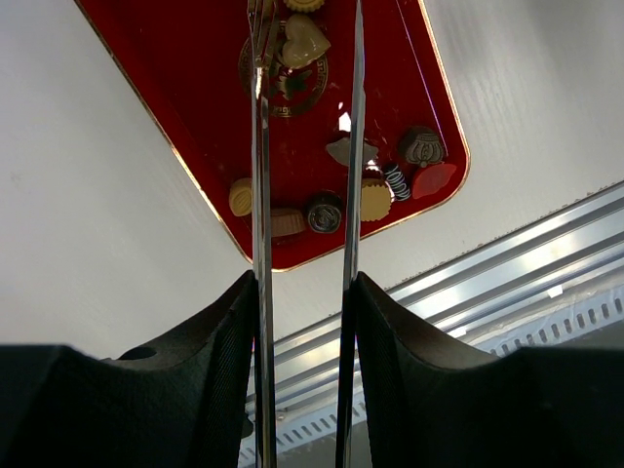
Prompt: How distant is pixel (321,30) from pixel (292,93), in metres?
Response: 0.039

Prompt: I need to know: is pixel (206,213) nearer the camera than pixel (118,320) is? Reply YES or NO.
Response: YES

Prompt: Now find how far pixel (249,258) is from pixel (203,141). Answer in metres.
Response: 0.086

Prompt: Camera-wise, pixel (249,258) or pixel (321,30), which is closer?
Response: pixel (321,30)

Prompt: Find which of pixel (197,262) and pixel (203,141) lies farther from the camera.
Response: pixel (197,262)

